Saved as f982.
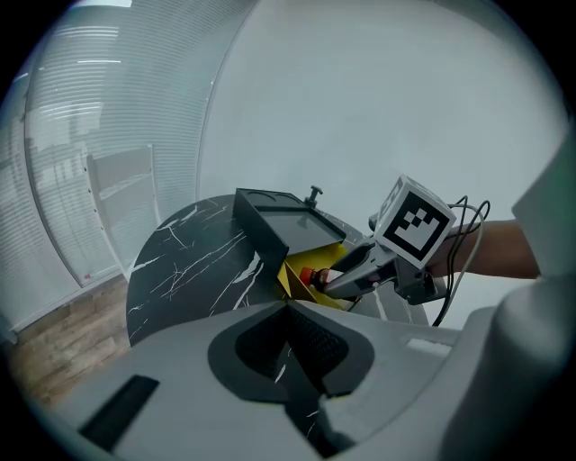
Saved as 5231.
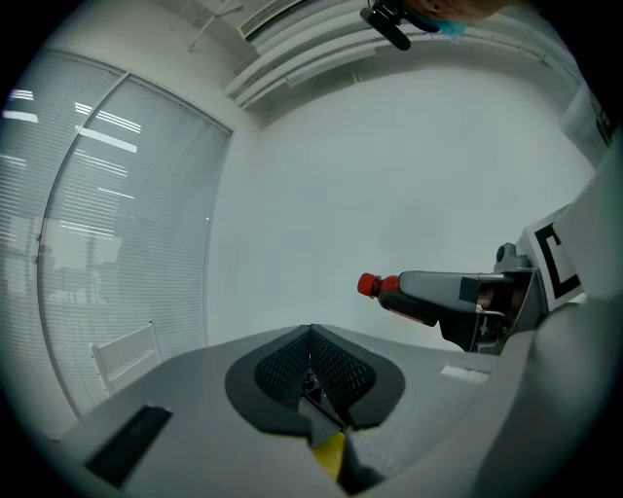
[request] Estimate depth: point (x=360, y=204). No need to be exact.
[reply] 72 cm
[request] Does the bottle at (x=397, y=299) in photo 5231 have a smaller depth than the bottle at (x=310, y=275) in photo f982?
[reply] yep
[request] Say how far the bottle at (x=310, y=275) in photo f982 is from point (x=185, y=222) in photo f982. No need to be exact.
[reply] 31 cm
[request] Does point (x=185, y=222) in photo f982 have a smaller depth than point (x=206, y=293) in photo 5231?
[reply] yep
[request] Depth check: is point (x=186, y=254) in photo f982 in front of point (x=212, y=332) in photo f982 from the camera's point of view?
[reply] nope
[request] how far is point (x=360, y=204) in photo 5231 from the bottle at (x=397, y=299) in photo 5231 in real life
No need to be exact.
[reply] 67 cm
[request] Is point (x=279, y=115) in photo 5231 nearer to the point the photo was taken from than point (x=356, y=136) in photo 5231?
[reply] nope
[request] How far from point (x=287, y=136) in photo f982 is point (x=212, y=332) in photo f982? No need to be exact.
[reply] 93 cm
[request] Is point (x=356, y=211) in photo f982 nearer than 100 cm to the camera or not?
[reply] yep
